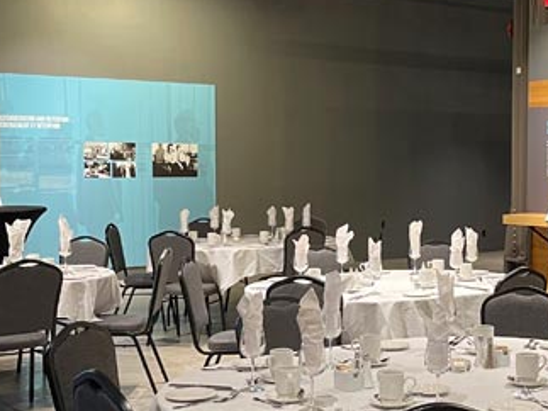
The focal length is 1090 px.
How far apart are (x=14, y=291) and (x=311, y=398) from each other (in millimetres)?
3572

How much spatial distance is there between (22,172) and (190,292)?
712 cm

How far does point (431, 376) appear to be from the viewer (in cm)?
396

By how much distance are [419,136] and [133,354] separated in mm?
9291

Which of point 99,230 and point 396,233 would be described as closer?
point 99,230

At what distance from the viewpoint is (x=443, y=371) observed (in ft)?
12.8

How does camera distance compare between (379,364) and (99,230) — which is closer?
(379,364)

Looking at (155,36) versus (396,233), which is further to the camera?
(396,233)

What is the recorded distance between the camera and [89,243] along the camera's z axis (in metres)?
9.12

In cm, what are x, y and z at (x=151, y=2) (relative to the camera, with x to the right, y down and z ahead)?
(-155, -261, 1442)

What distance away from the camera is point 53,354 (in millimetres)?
3774

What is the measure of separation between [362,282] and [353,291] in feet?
1.04

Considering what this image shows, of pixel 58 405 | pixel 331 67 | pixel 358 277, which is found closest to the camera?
pixel 58 405

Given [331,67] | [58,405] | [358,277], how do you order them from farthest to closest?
[331,67] > [358,277] > [58,405]

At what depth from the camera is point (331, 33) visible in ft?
53.2

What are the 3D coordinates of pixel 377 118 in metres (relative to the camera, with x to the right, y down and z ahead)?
(1.61, -1.35, 16.86)

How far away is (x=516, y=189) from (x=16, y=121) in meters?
5.94

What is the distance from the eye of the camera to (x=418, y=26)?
56.6 ft

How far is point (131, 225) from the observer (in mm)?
14119

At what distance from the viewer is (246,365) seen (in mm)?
4254

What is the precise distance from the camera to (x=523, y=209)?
12.6 metres

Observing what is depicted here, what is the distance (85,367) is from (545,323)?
2.38 metres

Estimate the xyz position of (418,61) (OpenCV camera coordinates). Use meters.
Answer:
(2.30, -2.29, 17.29)
